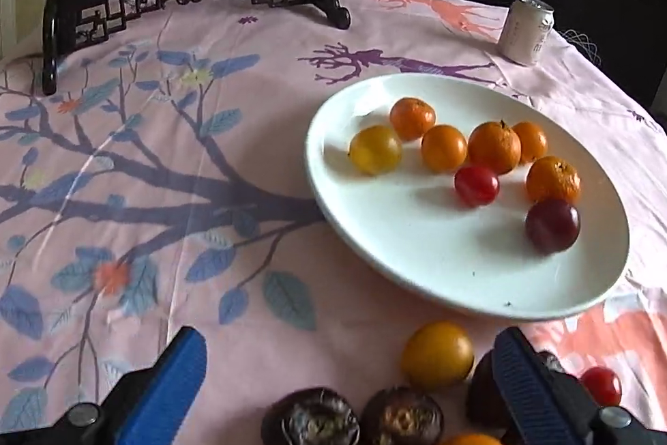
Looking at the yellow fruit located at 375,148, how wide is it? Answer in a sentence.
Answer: For the yellow fruit located at 375,148, the width is 3.8 cm.
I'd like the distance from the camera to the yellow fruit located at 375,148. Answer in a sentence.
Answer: The yellow fruit located at 375,148 is at a depth of 28.7 cm.
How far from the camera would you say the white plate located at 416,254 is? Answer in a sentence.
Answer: The white plate located at 416,254 appears at a camera distance of 26.1 cm.
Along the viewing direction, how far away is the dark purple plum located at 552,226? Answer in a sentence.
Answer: The camera is separated from the dark purple plum located at 552,226 by 26.1 cm.
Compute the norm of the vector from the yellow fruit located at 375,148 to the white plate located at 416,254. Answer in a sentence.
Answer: The segment joining the yellow fruit located at 375,148 and the white plate located at 416,254 has a length of 7.9 cm.
